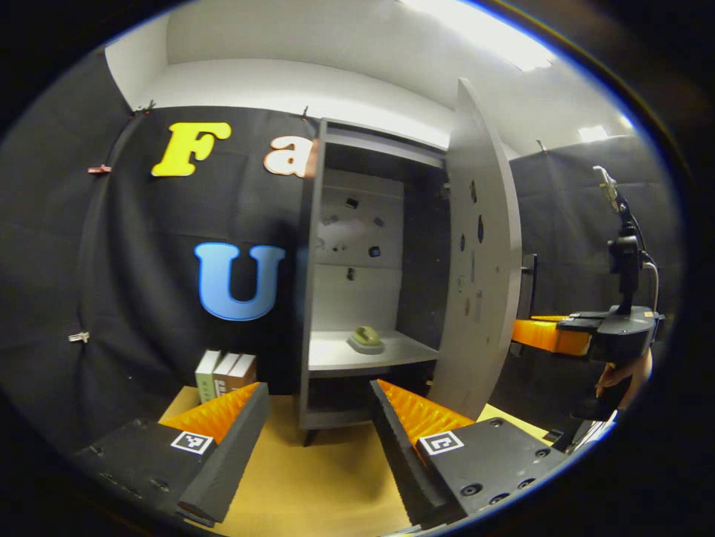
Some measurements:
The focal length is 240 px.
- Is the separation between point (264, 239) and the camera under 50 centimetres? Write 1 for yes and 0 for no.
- 0
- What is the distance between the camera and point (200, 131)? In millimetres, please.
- 704 millimetres
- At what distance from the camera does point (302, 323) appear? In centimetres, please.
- 46.1 centimetres
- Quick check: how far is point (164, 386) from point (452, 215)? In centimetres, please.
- 126.0 centimetres
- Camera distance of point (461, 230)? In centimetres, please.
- 57.1 centimetres
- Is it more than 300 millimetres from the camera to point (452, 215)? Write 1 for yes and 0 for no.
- 1
